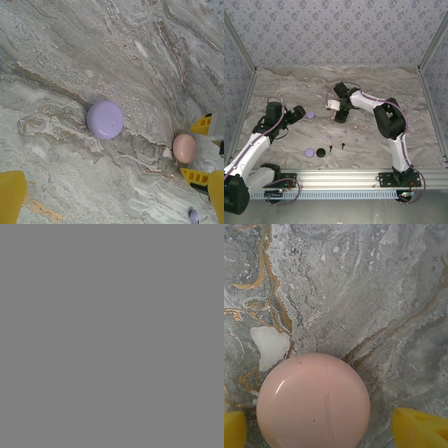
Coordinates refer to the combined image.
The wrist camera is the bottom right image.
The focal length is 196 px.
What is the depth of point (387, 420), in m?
0.101
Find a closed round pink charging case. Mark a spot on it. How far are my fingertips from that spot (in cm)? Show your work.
Where the fingertips would meet: pixel (318, 417), depth ≈ 9.4 cm
Closed round pink charging case: pixel (313, 406), depth ≈ 7.6 cm
Forward = object depth − fingertip depth = 7.6 − 9.4 = -1.8 cm
Right of the fingertips ≈ -0.2 cm
Down from the fingertips ≈ -1.1 cm
Total distance = √(forward² + right² + down²) = √((-1.8)² + (-0.2)² + (-1.1)²) = 2.1 cm
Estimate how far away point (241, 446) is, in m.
0.090
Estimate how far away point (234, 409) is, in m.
0.096
